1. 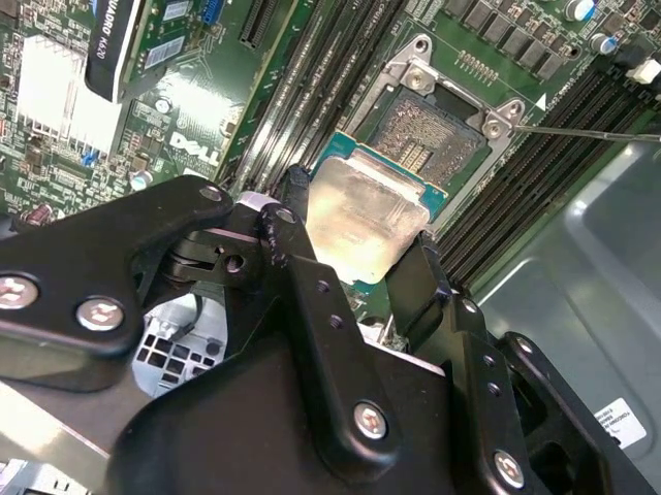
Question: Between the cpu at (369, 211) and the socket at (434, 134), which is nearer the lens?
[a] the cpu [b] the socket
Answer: a

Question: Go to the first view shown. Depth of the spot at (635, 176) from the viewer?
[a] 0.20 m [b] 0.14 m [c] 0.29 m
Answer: a

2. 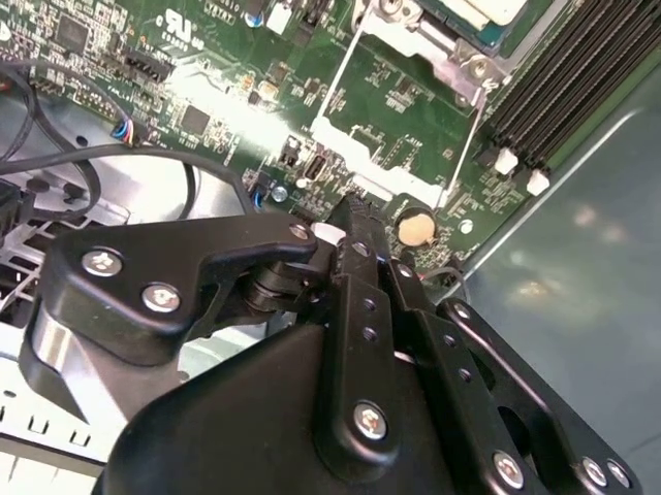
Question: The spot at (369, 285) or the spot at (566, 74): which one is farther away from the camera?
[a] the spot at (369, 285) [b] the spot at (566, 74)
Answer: b

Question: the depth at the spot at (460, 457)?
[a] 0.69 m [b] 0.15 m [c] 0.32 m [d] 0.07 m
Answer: d

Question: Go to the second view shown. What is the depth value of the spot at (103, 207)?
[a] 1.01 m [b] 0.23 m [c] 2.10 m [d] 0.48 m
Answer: b

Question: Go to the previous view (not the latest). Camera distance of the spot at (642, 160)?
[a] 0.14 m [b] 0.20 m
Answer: b

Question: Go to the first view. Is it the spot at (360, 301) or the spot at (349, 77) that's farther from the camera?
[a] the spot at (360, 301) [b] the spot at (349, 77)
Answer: a

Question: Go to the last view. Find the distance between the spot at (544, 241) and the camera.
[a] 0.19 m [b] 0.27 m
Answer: a

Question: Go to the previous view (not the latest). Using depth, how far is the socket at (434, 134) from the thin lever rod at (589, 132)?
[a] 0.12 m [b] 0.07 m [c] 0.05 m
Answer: b

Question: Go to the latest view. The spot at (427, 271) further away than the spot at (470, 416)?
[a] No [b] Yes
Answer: b

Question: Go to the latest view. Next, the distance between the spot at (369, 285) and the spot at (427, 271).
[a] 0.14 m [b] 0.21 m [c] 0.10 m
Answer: a

